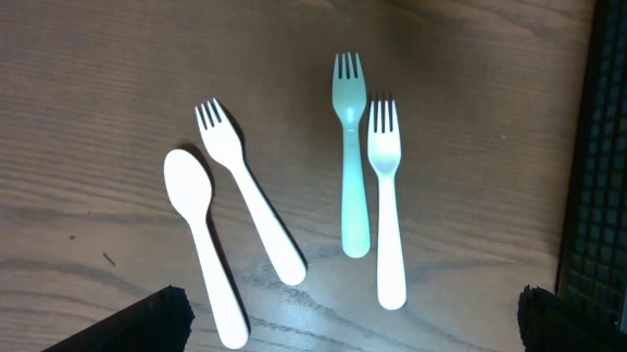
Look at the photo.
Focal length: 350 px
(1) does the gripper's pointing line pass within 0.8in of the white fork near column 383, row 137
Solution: no
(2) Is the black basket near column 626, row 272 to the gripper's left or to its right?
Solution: right
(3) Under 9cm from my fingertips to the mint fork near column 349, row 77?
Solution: no
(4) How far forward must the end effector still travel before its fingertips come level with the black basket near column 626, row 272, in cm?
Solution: roughly 9.2cm
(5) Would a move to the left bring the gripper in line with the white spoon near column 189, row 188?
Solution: yes
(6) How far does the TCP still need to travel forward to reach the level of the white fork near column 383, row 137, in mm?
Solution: roughly 192mm
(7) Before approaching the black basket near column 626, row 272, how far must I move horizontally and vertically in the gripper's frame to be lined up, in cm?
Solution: right 16.3cm, then down 6.6cm
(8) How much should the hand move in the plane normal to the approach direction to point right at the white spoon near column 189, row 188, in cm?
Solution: left 12.4cm, then down 5.2cm
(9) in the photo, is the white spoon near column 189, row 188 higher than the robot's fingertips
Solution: yes
